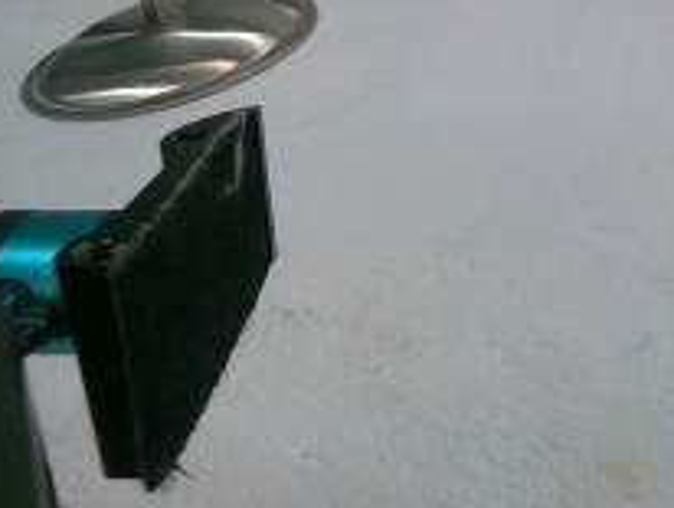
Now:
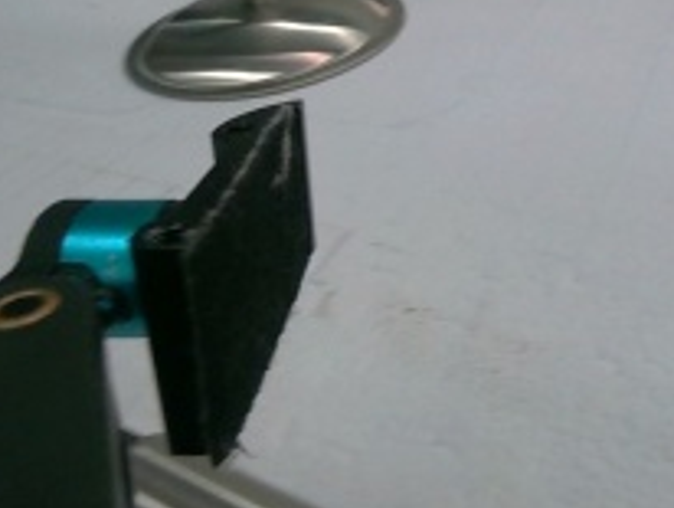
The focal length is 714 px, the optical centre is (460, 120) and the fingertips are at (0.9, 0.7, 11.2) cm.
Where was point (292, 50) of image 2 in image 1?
[195, 60]
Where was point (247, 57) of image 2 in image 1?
[146, 71]
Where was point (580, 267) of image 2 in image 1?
[476, 252]
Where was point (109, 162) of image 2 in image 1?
out of view
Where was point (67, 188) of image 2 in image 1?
out of view
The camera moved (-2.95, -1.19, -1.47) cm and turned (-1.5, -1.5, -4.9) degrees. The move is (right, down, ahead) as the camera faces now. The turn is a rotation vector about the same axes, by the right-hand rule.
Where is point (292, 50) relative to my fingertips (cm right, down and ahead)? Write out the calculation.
Same point in image 1: (195, 60)
Lens distortion: small
With the camera's turn undone = (195, 60) rotated by (1.5, 1.5, 4.9) degrees = (222, 20)
Disparity in x = 222 − 292 = -70 px
Pixels from centre = 222 − 460 = -238 px
Depth = (focal length × move right − pixels from centre × move ahead) ÷ disparity = (714 × (-2.95) − (-238) × (-1.47)) ÷ (-70) = (-2106.3 − 349.86) ÷ (-70) = -2456.16 ÷ (-70) = 35.1 cm
Right of the camera = (x − centre x) × depth ÷ focal length = (292 − 460) × 35.1 ÷ 714 = -8.3 cm
Down from the camera = (y − centre y) × depth ÷ focal length = (50 − 120) × 35.1 ÷ 714 = -3.4 cm
Offset = (right, down, depth) − fingertips = (-8.3, -3.4, 35.1) − (0.9, 0.7, 11.2) = (-9.2, -4.1, 23.9) cm
Would closing now pinch that exact spot? no
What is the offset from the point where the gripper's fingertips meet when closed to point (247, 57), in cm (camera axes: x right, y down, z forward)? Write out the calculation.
Same point in image 1: (146, 71)
Lens distortion: small
With the camera's turn undone = (146, 71) rotated by (1.5, 1.5, 4.9) degrees = (173, 27)
Disparity in x = 173 − 247 = -74 px
Pixels from centre = 173 − 460 = -287 px
Depth = (focal length × move right − pixels from centre × move ahead) ÷ disparity = (714 × (-2.95) − (-287) × (-1.47)) ÷ (-74) = (-2106.3 − 421.89) ÷ (-74) = -2528.19 ÷ (-74) = 34.2 cm
Right of the camera = (x − centre x) × depth ÷ focal length = (247 − 460) × 34.2 ÷ 714 = -10.2 cm
Down from the camera = (y − centre y) × depth ÷ focal length = (57 − 120) × 34.2 ÷ 714 = -3.0 cm
Offset = (right, down, depth) − fingertips = (-10.2, -3.0, 34.2) − (0.9, 0.7, 11.2) = (-11.1, -3.7, 23.0) cm
Would closing now pinch that exact spot? no
